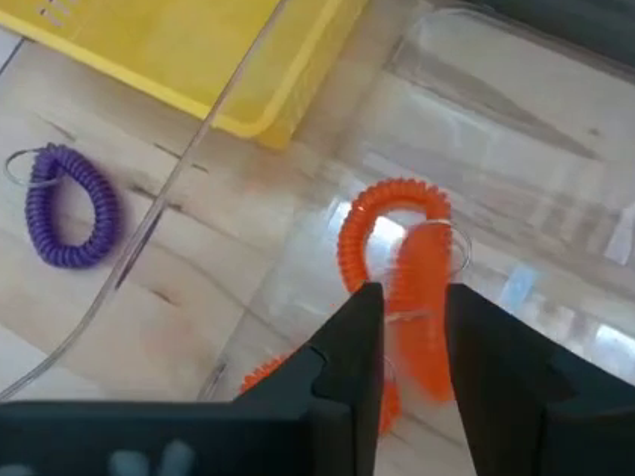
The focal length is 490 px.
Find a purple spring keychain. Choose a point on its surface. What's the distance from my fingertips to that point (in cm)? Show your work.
Where the fingertips would meet: pixel (416, 299), depth ≈ 10.9 cm
Purple spring keychain: pixel (58, 160), depth ≈ 22.1 cm
Ahead = object depth − fingertip depth = 22.1 − 10.9 = 11.2 cm
Right of the fingertips ≈ -15.1 cm
Down from the fingertips ≈ -4.3 cm
Distance = √(ahead² + right² + down²) = √(11.2² + (-15.1)² + (-4.3)²) = 19.3 cm
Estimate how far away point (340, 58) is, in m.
0.225
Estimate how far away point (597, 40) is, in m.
0.212
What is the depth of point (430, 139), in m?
0.213
